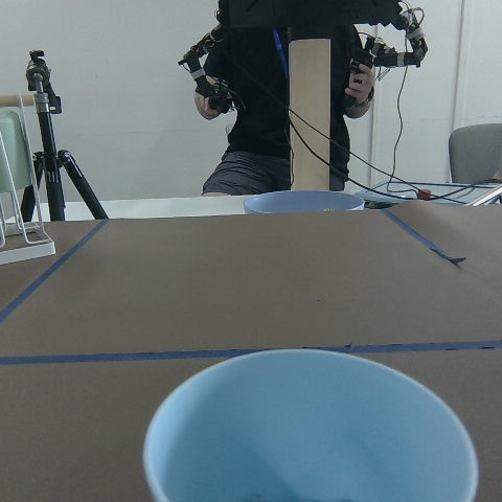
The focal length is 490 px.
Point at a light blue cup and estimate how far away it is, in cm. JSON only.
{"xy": [289, 201], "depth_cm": 88.2}
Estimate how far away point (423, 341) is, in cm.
33.0
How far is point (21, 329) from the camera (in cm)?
37.2
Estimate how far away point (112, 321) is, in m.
0.380
